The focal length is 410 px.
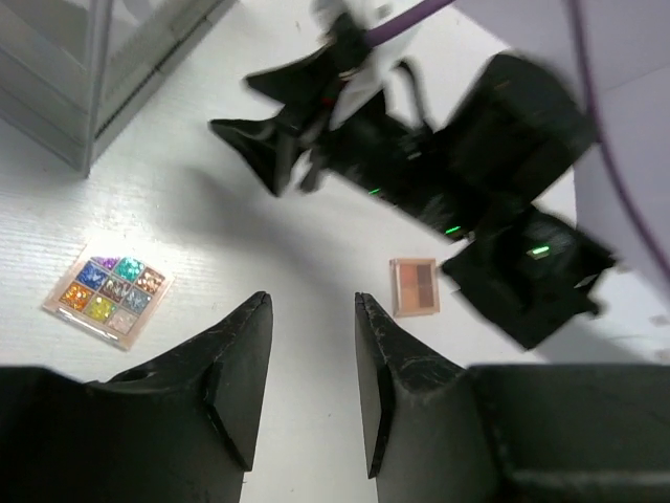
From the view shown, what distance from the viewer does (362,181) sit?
0.275m

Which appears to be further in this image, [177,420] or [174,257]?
[174,257]

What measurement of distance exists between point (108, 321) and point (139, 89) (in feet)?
0.627

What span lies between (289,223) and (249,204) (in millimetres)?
46

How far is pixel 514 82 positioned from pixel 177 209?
28.7 centimetres

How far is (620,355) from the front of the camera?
230mm

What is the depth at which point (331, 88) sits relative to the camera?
0.244 metres

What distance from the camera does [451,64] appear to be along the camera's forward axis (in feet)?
1.990

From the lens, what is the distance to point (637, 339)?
0.740 ft

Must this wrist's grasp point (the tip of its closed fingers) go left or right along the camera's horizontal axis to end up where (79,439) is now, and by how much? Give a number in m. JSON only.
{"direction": "left", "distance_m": 0.020}

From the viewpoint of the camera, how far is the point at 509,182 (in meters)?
0.226

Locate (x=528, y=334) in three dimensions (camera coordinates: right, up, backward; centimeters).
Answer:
(12.2, -4.8, -24.8)

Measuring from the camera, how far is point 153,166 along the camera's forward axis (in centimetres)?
36.3

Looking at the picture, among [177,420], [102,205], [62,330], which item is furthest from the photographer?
[102,205]

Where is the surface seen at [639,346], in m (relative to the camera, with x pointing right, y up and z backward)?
(0.172, -0.050, -0.225)

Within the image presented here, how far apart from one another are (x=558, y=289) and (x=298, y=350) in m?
0.255

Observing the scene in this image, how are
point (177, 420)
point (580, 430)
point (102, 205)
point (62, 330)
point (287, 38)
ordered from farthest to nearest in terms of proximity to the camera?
point (287, 38) → point (102, 205) → point (62, 330) → point (177, 420) → point (580, 430)

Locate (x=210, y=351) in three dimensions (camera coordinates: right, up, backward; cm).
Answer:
(-2.5, -2.1, -8.9)

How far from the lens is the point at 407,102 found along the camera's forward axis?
21.49 inches

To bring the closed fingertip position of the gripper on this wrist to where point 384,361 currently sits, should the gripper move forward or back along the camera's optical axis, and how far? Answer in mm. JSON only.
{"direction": "back", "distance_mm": 66}

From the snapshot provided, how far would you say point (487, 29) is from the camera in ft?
2.196

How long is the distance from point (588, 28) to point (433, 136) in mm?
611

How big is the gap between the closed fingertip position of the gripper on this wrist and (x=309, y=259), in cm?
28.7

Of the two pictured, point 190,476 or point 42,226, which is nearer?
point 190,476

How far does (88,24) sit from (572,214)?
0.792 m

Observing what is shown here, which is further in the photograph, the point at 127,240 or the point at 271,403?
the point at 271,403

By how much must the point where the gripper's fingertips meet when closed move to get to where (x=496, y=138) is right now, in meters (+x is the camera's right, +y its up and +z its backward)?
(0.092, 0.076, -0.060)
